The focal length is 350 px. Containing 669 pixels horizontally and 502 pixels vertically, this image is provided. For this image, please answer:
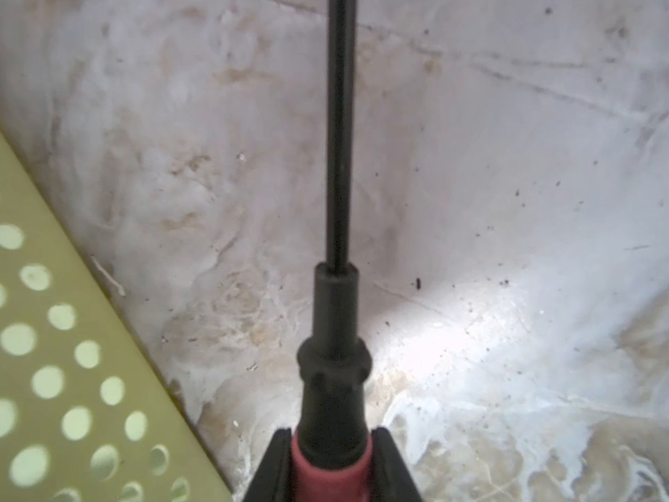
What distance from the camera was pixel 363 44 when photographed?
0.344ft

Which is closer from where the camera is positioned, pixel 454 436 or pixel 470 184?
pixel 470 184

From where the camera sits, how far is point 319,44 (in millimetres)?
107

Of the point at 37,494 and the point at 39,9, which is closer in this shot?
the point at 37,494

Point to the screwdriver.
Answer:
[338,317]

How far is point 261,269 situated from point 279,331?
0.078 ft

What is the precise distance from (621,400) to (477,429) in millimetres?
48

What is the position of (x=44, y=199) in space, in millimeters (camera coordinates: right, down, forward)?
(-112, -19, 134)

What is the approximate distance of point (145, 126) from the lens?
0.398 ft

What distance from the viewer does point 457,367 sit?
0.416 feet

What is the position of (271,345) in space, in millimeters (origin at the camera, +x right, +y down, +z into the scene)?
(-25, 34, 136)

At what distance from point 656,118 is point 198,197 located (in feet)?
0.47

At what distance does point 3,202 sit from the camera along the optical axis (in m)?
0.12

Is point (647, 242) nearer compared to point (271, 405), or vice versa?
point (647, 242)

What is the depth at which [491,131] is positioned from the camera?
106mm

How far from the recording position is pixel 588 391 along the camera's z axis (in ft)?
0.40

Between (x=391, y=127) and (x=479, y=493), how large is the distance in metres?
0.13

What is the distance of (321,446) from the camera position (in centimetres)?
7.8
